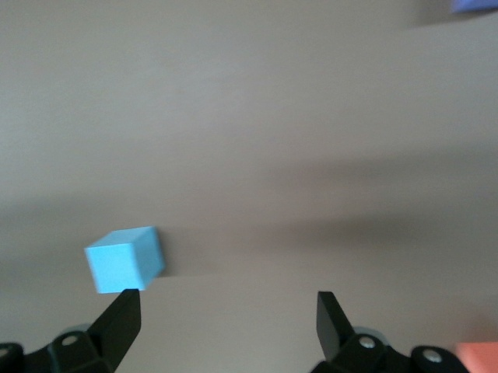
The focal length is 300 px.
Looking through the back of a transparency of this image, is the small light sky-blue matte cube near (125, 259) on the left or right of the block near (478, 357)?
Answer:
right
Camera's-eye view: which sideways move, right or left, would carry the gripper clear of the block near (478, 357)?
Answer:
left
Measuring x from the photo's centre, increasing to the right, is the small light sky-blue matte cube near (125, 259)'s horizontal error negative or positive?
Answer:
negative
